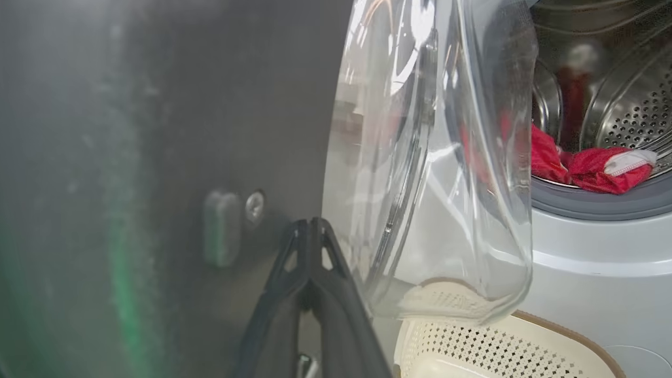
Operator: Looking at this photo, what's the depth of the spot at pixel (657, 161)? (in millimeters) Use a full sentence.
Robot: The spot at pixel (657, 161) appears at a camera distance of 436 millimeters.
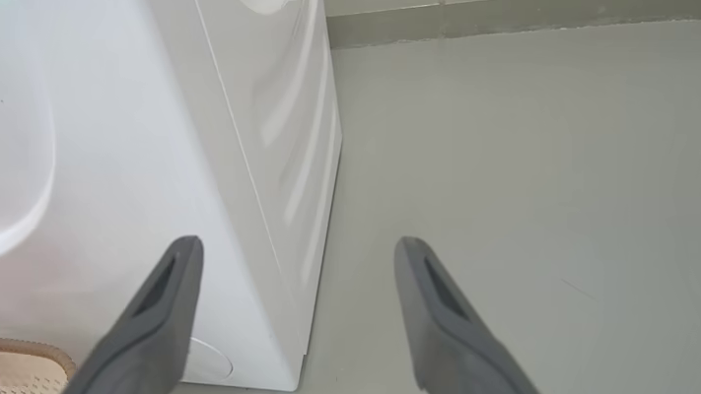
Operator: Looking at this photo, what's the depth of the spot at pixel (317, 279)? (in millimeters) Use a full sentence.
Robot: The spot at pixel (317, 279) appears at a camera distance of 564 millimeters.
